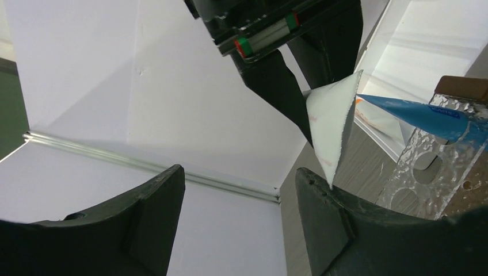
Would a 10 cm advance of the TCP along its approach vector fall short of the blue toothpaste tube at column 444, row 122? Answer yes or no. no
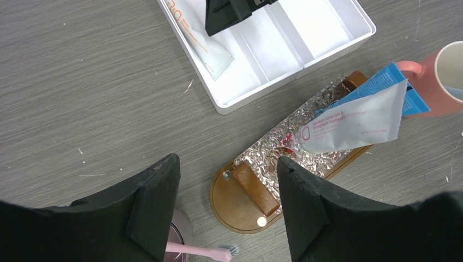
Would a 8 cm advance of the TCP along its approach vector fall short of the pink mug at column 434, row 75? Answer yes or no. yes
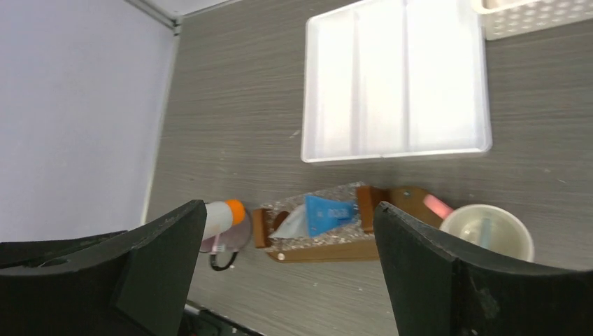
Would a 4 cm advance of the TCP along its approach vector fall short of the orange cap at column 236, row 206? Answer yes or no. yes
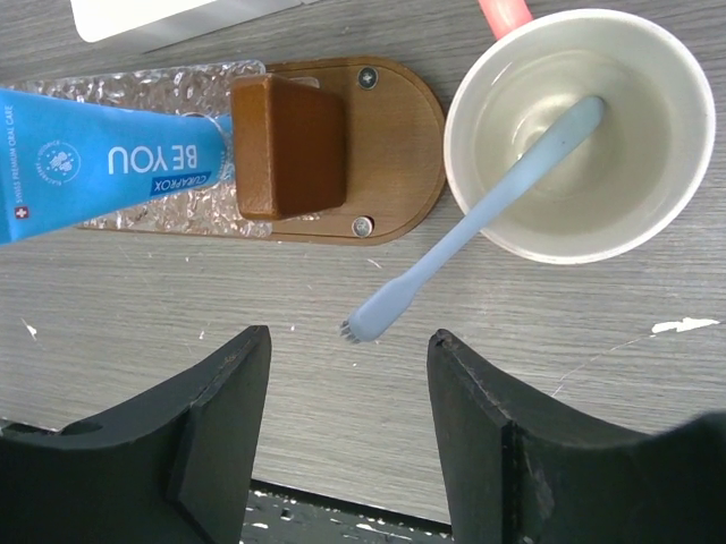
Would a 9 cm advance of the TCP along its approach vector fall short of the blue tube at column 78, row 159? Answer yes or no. no
